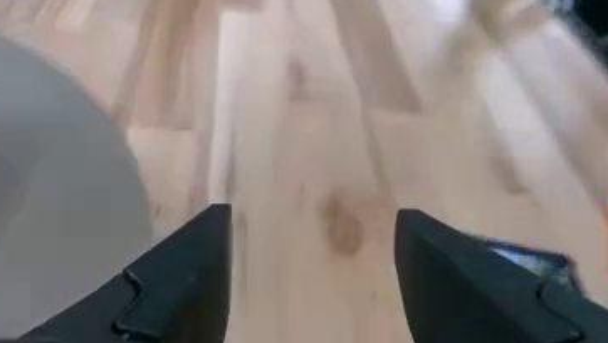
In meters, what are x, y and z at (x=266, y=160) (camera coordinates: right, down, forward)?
(-0.020, -0.006, 0.283)

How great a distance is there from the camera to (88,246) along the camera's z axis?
0.22 m

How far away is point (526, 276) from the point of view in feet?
0.26

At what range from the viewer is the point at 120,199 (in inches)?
9.57

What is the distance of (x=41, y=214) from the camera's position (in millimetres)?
227

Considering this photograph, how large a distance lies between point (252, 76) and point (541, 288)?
27.9 centimetres

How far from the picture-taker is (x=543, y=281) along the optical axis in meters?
0.08

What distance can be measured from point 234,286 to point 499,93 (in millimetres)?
254

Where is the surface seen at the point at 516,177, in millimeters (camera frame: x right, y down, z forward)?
(122, 3, 320)

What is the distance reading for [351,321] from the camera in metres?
0.23

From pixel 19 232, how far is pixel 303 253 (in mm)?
119

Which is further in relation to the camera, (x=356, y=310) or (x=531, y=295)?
(x=356, y=310)

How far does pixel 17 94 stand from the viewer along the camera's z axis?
27.6cm

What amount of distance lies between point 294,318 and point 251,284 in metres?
0.02

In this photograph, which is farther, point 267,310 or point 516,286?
point 267,310

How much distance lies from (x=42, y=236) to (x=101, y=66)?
12.7 cm

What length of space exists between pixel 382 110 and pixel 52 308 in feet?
0.72

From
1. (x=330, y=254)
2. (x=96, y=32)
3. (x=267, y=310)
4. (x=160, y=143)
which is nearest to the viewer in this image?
(x=267, y=310)

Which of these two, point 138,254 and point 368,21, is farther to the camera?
point 368,21

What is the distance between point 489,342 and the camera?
0.07 m

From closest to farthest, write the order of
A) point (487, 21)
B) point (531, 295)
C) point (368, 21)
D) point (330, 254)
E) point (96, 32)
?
1. point (531, 295)
2. point (330, 254)
3. point (96, 32)
4. point (368, 21)
5. point (487, 21)

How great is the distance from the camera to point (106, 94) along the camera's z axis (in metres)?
0.29

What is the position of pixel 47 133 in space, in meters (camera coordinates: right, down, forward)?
(-0.126, -0.019, 0.261)
